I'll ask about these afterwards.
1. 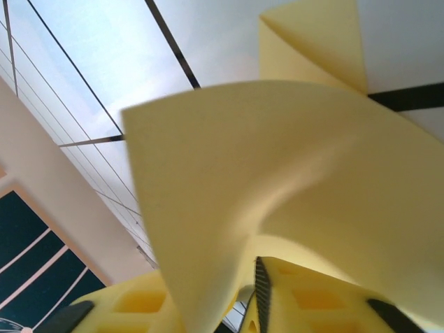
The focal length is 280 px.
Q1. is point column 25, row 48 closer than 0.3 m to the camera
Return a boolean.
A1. True

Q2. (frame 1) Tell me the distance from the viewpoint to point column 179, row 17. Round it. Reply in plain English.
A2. Point column 179, row 17 lies at roughly 0.07 m from the camera.

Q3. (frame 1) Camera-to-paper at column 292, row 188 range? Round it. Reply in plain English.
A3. The distance from the camera to the paper at column 292, row 188 is 0.07 m.

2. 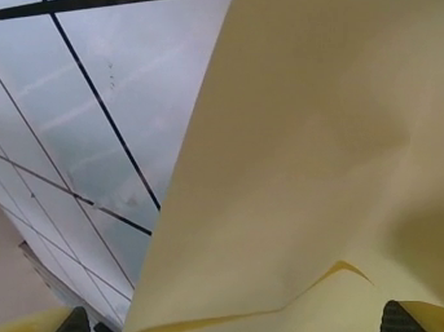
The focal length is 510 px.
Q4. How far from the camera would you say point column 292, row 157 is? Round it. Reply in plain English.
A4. By my estimate, point column 292, row 157 is 0.09 m from the camera.

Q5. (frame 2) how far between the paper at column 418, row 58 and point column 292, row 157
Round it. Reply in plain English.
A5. In the real scene, the paper at column 418, row 58 and point column 292, row 157 are separated by 0.03 m, point to point.

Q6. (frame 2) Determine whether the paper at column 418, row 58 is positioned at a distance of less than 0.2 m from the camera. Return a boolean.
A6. True

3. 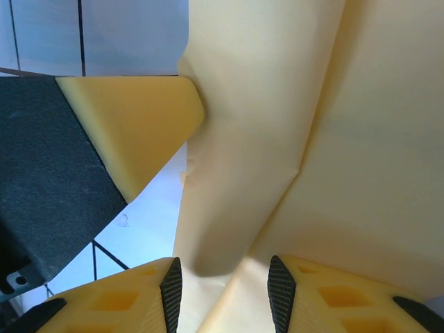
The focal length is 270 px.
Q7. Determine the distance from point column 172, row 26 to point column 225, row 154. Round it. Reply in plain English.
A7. From point column 172, row 26 to point column 225, row 154 it is 0.05 m.

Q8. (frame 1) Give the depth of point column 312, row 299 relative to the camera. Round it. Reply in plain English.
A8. Point column 312, row 299 has a depth from the camera of 0.07 m.

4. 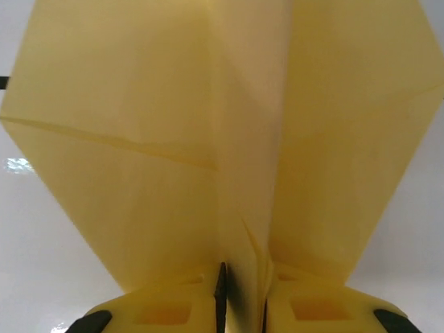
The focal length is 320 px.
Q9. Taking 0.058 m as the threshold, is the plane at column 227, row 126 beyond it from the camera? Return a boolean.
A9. True

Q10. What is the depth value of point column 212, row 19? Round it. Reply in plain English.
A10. The z-distance from the camera to point column 212, row 19 is 0.09 m.

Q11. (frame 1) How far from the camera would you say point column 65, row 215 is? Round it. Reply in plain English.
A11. Point column 65, row 215 lies at roughly 0.61 m from the camera.

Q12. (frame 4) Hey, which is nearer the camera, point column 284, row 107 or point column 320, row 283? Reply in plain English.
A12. Of point column 284, row 107 and point column 320, row 283, the camera is closer to point column 320, row 283.

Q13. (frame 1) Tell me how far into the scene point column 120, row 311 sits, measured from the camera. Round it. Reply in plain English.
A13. Seen from the camera, point column 120, row 311 lies at a depth of 0.06 m.

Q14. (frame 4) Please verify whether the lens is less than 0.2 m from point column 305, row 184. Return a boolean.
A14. True

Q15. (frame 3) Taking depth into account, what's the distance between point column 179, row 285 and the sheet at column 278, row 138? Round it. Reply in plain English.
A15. From point column 179, row 285 to the sheet at column 278, row 138 it is 0.06 m.

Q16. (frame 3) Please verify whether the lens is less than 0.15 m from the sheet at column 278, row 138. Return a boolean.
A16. True

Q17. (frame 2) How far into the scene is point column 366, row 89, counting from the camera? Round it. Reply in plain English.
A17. In camera coordinates, point column 366, row 89 has a depth of 0.08 m.

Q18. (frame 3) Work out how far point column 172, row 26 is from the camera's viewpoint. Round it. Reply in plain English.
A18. The estimated depth of point column 172, row 26 from the camera is 0.10 m.

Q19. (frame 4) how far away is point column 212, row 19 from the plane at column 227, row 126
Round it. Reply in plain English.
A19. Measured point to point, the plane at column 227, row 126 and point column 212, row 19 are 0.03 m apart.

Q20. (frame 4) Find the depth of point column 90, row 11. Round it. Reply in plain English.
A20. The range from the camera to point column 90, row 11 is 0.09 m.

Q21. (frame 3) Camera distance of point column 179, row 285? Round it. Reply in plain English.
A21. Point column 179, row 285 has a depth from the camera of 0.09 m.

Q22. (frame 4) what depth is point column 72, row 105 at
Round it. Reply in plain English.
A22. The estimated depth of point column 72, row 105 from the camera is 0.10 m.

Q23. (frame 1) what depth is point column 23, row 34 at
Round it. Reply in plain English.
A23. Point column 23, row 34 sits 0.19 m from the camera.

